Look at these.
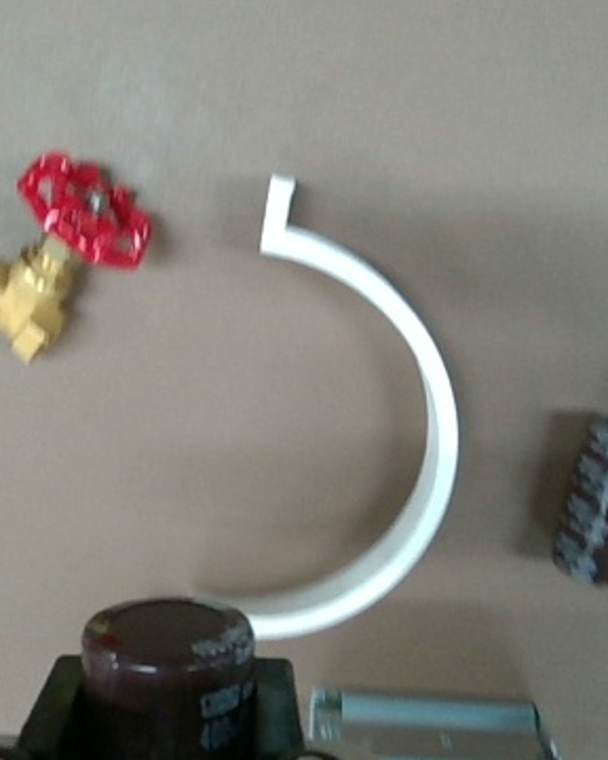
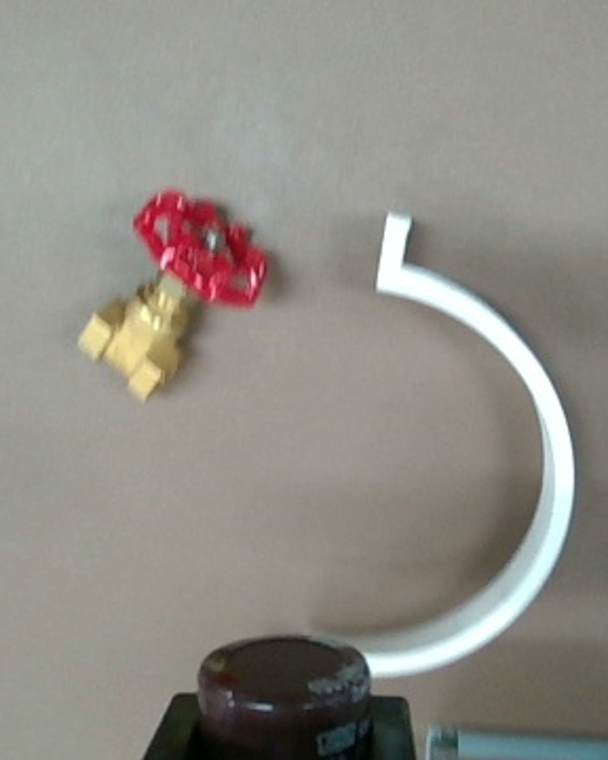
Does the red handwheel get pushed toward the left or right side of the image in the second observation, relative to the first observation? right
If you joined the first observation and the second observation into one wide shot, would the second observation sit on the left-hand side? yes
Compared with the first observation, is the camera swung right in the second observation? no
